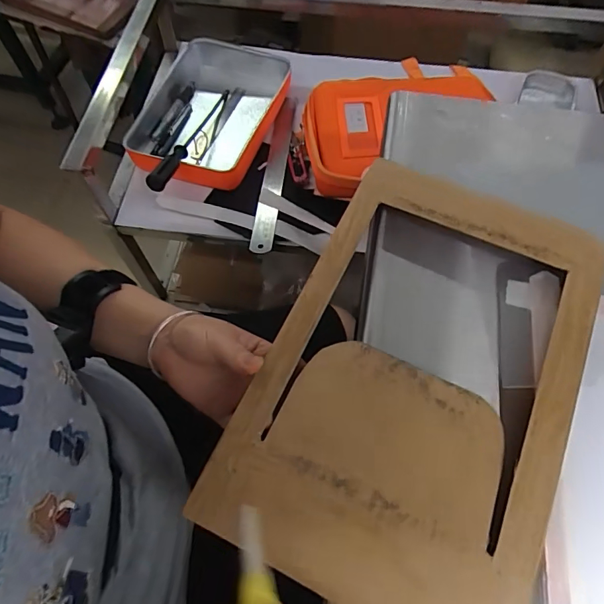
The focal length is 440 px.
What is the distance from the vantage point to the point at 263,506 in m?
0.275

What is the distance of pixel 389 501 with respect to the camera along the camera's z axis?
0.275 metres

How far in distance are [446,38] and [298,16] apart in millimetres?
260

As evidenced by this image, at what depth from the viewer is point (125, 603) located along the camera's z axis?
33.4cm

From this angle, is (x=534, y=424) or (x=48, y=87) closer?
(x=534, y=424)

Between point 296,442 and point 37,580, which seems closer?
point 37,580

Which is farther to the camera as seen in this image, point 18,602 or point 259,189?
point 259,189

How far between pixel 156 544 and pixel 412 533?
211mm

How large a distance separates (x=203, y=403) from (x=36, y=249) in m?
0.203

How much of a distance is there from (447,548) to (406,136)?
38.1cm

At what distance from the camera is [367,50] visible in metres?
0.819

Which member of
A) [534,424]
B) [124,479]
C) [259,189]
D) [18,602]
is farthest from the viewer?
[259,189]

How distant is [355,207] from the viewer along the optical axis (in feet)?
1.235

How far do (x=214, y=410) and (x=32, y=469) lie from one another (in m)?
0.142

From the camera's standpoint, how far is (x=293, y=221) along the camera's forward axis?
2.093ft

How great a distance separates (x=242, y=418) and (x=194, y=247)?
0.628 m

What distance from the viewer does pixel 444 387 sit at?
12.37 inches

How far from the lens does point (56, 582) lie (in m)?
0.235

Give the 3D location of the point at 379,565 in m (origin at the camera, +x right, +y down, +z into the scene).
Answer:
(0.045, 0.155, 0.260)

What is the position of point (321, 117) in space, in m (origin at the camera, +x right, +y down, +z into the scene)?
(0.030, -0.280, 0.674)

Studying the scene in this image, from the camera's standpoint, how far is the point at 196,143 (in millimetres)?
751

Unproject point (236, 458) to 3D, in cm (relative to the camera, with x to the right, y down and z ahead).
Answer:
(-4.3, 10.2, 28.9)

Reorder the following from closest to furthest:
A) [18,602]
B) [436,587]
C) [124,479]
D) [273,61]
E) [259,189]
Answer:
[18,602] → [436,587] → [124,479] → [259,189] → [273,61]
